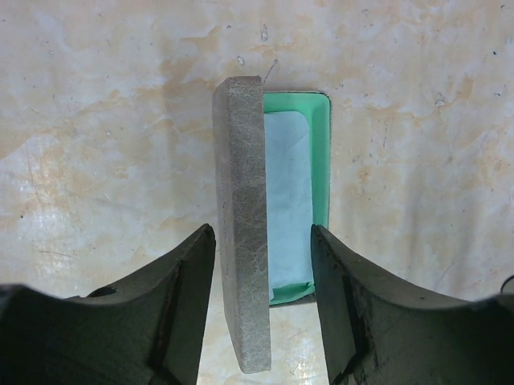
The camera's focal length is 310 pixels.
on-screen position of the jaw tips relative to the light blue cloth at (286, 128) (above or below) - below
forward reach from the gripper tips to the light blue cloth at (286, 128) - 4.0 inches
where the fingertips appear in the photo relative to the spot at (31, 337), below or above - above
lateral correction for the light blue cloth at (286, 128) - right
